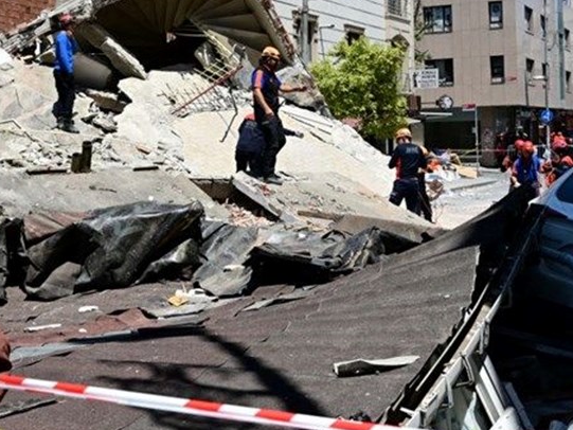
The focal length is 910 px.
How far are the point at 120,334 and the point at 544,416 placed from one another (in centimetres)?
241

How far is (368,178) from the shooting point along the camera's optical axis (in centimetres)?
1371

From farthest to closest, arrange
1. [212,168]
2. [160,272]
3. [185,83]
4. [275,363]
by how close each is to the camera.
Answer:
1. [185,83]
2. [212,168]
3. [160,272]
4. [275,363]

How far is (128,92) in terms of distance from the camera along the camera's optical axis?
44.0 ft

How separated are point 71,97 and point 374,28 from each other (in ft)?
80.6

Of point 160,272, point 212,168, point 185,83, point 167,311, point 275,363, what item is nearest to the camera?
point 275,363

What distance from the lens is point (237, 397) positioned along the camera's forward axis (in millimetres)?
3526

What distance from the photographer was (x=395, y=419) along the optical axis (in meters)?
3.28

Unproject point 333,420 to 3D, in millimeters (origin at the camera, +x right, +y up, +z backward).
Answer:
(142, -626, -2795)

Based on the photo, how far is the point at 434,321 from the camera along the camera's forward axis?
417 centimetres

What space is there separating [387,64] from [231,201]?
62.4ft

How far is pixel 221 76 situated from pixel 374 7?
20467 mm

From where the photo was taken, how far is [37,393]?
3.73 m

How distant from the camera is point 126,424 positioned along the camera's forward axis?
3.31m

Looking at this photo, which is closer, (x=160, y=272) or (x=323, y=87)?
(x=160, y=272)

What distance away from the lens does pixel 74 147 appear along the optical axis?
1089cm

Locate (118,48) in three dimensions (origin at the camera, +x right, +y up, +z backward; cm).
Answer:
(-262, 260, -1405)

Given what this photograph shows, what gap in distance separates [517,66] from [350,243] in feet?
145

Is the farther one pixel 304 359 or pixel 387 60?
pixel 387 60

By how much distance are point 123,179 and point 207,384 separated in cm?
584

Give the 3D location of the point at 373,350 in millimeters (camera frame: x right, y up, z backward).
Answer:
(369, -572, -3886)

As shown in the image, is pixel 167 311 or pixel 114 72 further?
pixel 114 72

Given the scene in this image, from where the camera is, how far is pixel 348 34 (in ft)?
107
